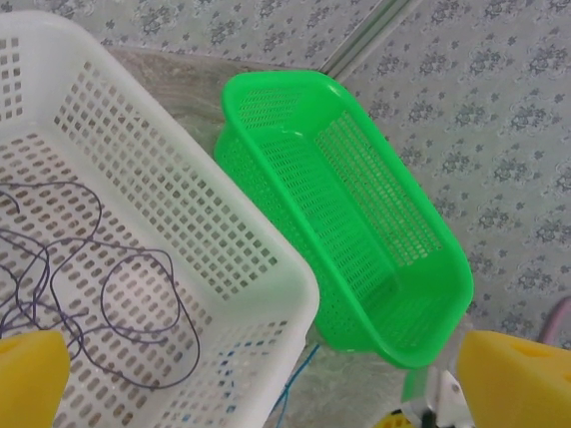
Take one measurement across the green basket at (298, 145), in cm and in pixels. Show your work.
Real size ≈ 37.2 cm
Edges: (259, 72), (432, 359)
Size in pixels = sqrt((432 - 259)^2 + (359 - 72)^2) = 335 px
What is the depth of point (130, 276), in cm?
35.9
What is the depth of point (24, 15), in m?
0.313
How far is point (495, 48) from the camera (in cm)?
62.9
